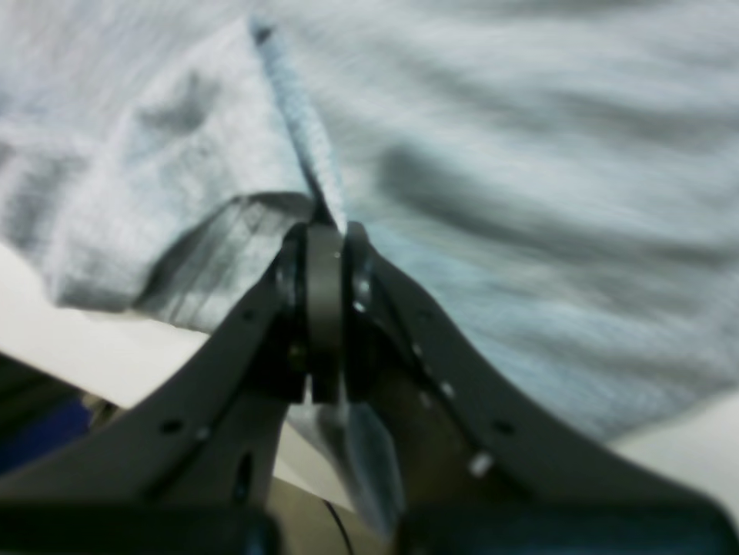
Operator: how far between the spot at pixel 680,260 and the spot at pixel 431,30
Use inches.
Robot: 4.8
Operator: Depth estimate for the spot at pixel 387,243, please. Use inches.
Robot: 5.7
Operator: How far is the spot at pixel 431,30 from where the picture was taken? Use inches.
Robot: 5.8
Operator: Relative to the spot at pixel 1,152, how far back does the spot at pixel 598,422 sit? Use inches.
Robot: 1.0
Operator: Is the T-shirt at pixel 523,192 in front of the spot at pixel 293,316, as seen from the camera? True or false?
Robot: false
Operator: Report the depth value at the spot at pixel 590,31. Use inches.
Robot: 5.9
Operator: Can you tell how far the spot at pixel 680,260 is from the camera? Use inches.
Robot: 6.0
